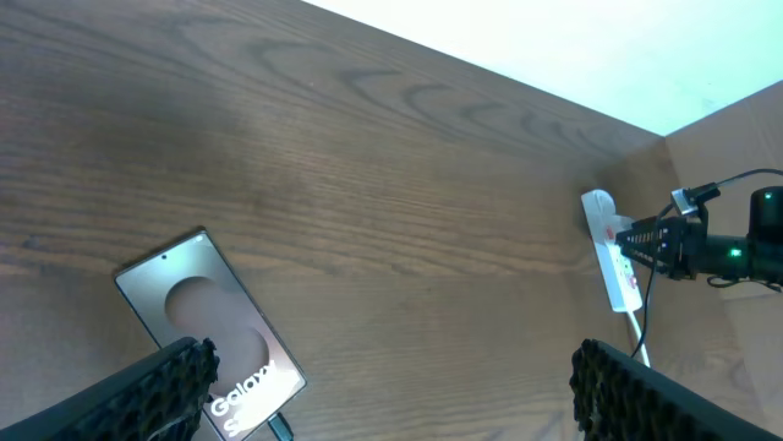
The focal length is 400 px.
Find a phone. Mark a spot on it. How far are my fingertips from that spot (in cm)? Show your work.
Where the fingertips would meet: pixel (391, 362), depth: about 9.5 cm
Phone: pixel (180, 287), depth: about 31.9 cm
Forward = object depth - fingertip depth = 31.9 - 9.5 = 22.4 cm
Right of the fingertips: about -17.3 cm
Down from the fingertips: about 2.0 cm
Total distance = sqrt(forward^2 + right^2 + down^2) = sqrt(22.4^2 + (-17.3)^2 + 2.0^2) = 28.4 cm
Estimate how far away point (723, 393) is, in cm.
74.7
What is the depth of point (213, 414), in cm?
30.2
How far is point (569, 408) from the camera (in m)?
0.521
